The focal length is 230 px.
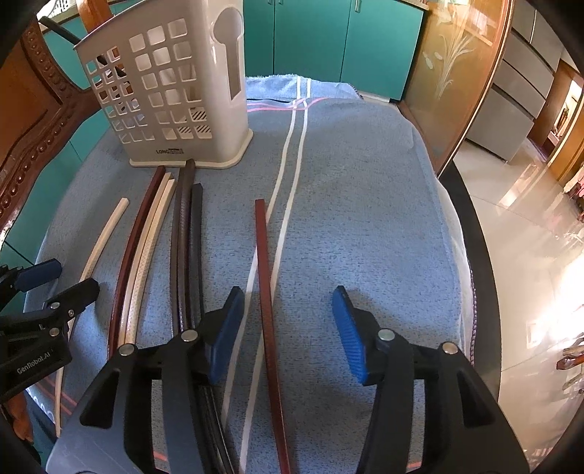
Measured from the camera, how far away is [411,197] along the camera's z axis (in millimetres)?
155

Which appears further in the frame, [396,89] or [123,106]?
[396,89]

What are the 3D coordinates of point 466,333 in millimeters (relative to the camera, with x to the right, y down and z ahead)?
(119, 65, 105)

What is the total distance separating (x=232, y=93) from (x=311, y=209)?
110mm

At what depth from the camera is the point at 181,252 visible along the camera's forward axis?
134 mm

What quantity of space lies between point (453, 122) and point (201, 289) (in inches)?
40.16

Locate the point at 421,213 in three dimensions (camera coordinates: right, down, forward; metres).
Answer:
(0.101, -0.018, 0.149)

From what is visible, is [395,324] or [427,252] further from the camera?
[427,252]

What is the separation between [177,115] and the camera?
0.138 metres

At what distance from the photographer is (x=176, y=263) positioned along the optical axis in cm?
13.1

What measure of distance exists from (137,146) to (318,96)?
20.4 centimetres

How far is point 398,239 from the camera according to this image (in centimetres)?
14.0

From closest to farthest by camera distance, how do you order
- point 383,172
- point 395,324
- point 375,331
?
point 375,331
point 395,324
point 383,172

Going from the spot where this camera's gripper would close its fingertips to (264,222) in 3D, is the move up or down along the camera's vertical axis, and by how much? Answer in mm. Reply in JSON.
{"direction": "up", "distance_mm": 46}

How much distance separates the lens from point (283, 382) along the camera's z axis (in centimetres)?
9.9

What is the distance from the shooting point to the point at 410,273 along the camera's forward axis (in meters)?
0.127

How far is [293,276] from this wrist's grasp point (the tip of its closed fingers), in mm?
14

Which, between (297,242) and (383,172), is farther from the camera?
(383,172)

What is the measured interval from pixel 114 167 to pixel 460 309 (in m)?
0.337

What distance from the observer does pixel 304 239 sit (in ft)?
0.470

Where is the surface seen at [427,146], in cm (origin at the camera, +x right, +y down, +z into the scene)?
(68.6, -44.7, 88.7)

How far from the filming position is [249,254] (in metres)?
0.139

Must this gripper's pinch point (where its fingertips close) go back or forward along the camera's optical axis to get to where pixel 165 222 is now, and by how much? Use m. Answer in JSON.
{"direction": "forward", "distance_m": 0.022}

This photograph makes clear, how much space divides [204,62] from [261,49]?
139.5 centimetres

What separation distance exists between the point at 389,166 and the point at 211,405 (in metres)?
0.209

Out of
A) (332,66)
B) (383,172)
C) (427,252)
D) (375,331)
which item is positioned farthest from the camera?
(332,66)

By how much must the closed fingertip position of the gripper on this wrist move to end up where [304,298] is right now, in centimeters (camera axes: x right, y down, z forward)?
(0.8, -0.1, -0.6)
